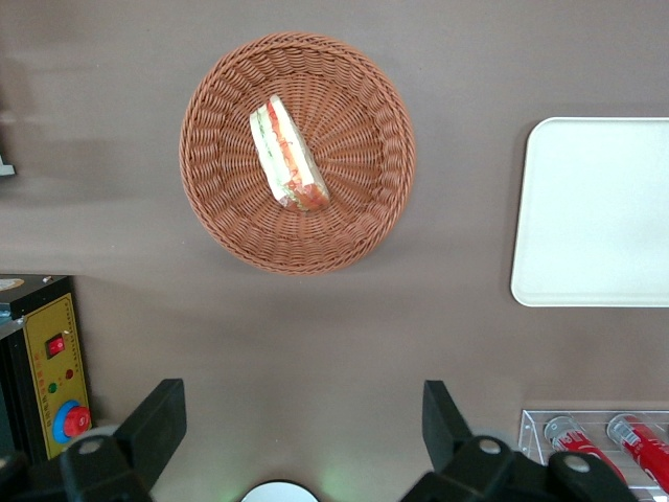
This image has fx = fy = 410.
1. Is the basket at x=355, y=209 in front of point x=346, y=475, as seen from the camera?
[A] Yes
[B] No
[A]
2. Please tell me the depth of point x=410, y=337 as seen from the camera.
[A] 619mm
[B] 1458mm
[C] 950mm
[A]
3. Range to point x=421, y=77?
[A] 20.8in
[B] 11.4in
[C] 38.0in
[A]
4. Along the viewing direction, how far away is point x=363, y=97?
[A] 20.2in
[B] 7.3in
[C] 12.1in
[A]
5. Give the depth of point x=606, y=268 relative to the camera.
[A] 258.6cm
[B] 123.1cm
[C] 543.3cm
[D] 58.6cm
[D]
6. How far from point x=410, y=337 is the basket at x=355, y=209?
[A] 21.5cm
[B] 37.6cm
[A]
